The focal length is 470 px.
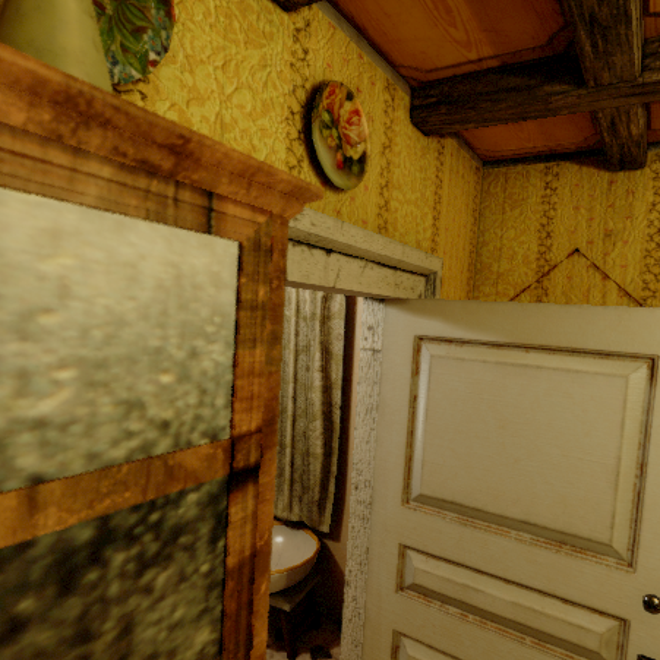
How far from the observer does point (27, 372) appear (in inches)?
16.0

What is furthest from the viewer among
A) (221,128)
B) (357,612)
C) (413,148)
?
(357,612)

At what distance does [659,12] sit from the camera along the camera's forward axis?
4.06ft

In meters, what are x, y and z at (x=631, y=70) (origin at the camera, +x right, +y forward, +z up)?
(0.89, 1.33, 0.76)

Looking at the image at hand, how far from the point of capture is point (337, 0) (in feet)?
4.53

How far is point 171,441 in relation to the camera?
0.52 metres

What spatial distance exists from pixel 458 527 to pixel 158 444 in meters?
1.50

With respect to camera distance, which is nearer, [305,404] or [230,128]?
[230,128]

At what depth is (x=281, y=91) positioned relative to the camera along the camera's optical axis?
1.27 metres

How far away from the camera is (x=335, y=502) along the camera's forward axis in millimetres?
3082

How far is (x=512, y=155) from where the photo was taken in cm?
239

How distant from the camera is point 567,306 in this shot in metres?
1.48

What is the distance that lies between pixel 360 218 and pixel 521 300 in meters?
1.22

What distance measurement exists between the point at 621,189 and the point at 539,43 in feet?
3.35

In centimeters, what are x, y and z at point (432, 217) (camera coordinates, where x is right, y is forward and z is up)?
(46, 205, 49)

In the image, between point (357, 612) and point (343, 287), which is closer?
point (343, 287)

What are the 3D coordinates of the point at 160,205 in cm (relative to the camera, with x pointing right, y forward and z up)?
(-16, 48, 12)

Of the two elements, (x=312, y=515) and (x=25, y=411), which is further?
(x=312, y=515)

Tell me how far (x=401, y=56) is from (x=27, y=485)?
1678 millimetres

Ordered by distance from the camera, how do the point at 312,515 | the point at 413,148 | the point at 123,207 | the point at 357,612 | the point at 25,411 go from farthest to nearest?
the point at 312,515 > the point at 357,612 > the point at 413,148 > the point at 123,207 > the point at 25,411

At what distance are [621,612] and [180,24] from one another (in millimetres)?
1985

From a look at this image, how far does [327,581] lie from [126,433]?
3.10 m

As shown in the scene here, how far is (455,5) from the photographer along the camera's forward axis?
4.35 ft
